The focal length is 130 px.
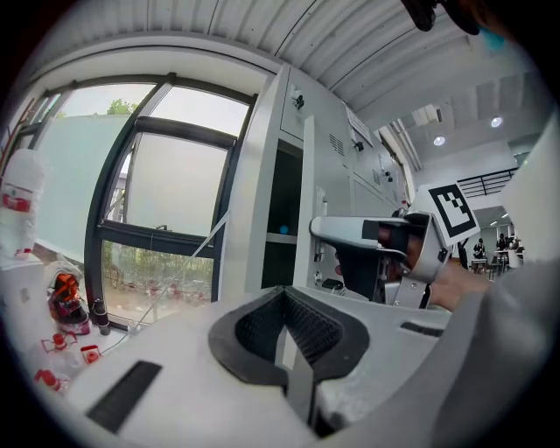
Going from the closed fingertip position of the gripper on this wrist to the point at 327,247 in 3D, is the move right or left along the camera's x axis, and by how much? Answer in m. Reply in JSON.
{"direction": "right", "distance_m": 0.057}

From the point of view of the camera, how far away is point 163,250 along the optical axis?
0.64 metres

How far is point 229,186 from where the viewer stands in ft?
2.87

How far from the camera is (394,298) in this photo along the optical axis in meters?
0.10

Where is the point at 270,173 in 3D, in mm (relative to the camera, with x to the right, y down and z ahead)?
(-20, -98, 252)

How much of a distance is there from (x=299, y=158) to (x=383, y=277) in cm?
32.6

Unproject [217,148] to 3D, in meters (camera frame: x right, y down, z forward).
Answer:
(-0.520, -0.614, 0.940)

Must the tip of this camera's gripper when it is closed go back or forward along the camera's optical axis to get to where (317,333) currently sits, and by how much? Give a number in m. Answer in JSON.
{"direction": "back", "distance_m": 0.044}

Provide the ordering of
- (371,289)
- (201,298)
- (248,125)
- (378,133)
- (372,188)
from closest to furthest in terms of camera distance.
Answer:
(371,289), (372,188), (201,298), (248,125), (378,133)

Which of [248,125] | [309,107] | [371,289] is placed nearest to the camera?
[371,289]

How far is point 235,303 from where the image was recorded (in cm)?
7.8

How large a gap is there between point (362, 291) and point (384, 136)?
5556 millimetres

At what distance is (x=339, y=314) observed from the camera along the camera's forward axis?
6.2cm

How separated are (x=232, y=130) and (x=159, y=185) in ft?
2.41

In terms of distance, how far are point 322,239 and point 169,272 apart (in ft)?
3.71

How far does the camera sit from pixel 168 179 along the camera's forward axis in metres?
0.77

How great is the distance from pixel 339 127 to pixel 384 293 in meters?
0.55

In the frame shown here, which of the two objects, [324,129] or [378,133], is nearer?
[324,129]

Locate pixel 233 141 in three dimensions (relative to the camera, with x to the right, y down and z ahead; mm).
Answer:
(-377, -649, 918)

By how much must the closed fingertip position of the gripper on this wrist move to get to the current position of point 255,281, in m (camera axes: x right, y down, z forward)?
(-0.052, 0.047, 0.104)

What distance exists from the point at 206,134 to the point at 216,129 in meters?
0.09

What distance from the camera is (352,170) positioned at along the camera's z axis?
40.7 centimetres

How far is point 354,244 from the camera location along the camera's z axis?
11.8 centimetres

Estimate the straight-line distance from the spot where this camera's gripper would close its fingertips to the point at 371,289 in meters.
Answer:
0.11

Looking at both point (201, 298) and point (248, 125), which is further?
point (248, 125)

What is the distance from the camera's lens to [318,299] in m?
0.08

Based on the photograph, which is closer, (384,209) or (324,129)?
(324,129)
